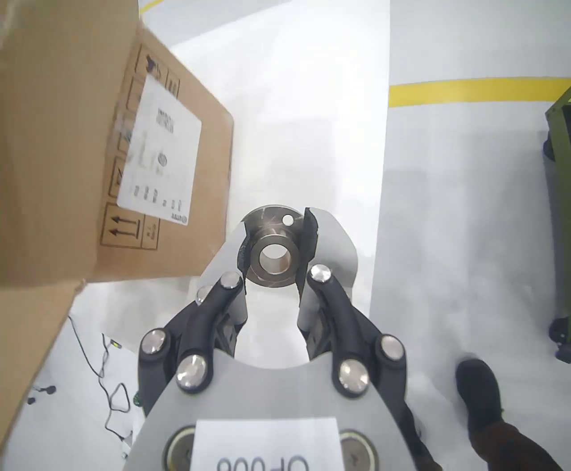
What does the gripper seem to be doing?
It seems to be picking up or holding a round metal part with a hole through its middle.
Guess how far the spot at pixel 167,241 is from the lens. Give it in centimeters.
20.7
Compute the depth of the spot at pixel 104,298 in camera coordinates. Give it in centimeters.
38.9
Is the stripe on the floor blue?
No, it's yellow.
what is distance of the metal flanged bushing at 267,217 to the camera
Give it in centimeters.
12.5
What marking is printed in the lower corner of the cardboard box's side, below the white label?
It has two arrows side by side, pointing along the box, with a line under them.
